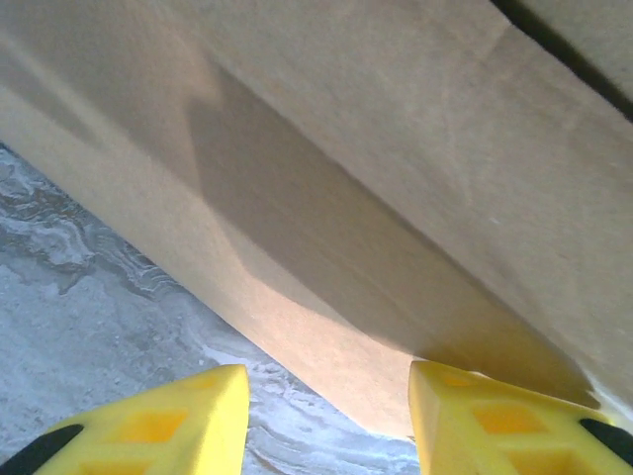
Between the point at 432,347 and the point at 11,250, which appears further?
the point at 11,250

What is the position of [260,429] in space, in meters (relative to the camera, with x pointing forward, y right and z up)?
(0.190, -0.030, -0.095)

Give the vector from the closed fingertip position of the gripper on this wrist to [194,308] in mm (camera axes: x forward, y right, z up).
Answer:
(106, -67, -1)

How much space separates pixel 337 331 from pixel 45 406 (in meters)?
0.146

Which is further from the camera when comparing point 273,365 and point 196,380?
point 273,365

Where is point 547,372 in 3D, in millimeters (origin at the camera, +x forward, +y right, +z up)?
(74, 43, -26)

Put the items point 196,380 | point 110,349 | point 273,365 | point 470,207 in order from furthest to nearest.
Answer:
point 273,365 > point 110,349 > point 196,380 > point 470,207

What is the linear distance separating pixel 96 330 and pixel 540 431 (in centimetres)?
18.7

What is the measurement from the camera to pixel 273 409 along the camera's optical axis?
19.5cm

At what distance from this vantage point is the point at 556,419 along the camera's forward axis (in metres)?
0.063

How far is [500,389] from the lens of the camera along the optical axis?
0.073 metres

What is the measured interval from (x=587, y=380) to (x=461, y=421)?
0.026 m

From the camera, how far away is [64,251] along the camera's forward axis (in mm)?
188

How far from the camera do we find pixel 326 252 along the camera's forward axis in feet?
0.268

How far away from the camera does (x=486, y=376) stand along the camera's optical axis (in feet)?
0.270

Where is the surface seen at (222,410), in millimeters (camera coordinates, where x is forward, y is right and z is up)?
(73, -19, -32)

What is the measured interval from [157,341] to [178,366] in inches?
0.62

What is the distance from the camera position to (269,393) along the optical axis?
0.647 feet

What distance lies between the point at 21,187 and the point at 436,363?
21.1 centimetres

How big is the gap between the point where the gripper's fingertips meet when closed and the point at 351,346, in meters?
0.018

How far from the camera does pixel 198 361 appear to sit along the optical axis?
7.54 inches

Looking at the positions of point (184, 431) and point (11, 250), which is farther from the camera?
point (11, 250)

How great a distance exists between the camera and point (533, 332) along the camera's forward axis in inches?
2.69

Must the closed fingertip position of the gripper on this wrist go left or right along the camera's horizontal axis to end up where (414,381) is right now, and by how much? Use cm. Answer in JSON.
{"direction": "right", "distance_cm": 2.0}

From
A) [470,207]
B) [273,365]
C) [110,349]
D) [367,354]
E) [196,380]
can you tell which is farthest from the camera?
[273,365]

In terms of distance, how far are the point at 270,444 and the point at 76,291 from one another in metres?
0.120

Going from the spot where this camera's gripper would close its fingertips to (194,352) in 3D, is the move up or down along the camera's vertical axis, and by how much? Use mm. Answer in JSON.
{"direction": "down", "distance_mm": 22}
